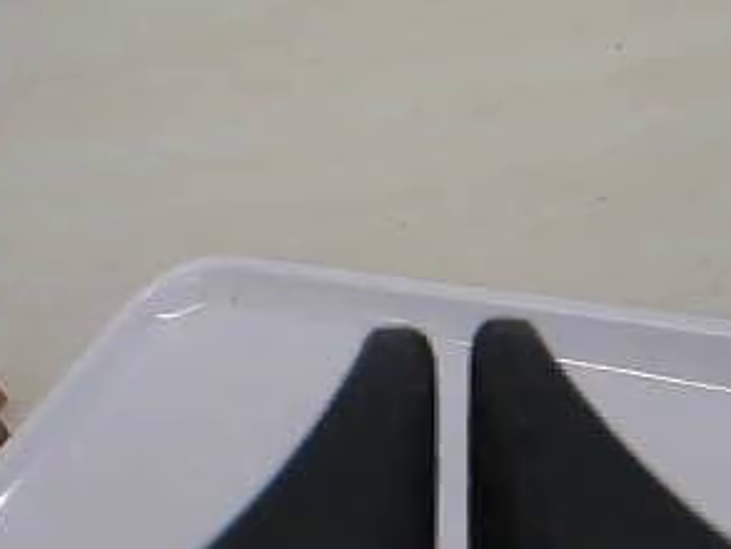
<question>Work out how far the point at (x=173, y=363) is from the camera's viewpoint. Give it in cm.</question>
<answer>Approx. 44 cm.</answer>
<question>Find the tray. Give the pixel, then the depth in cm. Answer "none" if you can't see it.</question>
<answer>(x=185, y=405), 42 cm</answer>
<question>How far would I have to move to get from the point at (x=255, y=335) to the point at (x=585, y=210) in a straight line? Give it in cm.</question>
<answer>Approx. 12 cm.</answer>
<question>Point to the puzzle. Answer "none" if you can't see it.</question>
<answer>none</answer>
